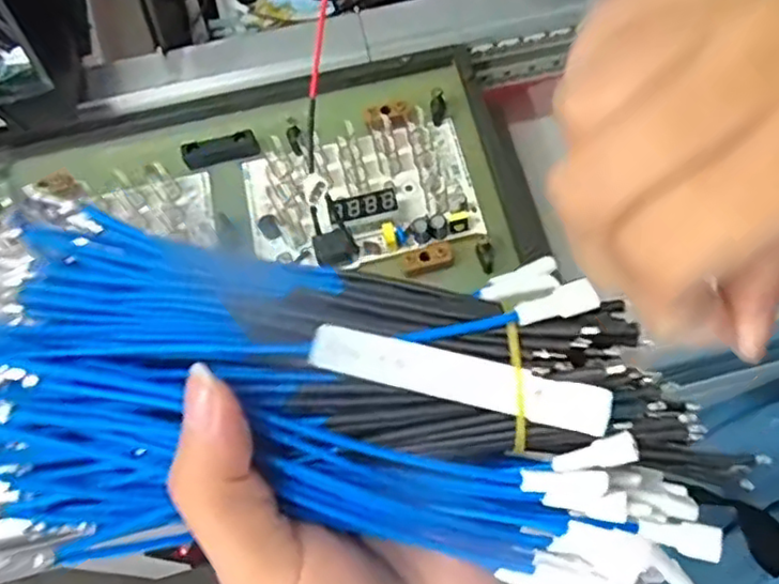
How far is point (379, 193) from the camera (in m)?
0.407
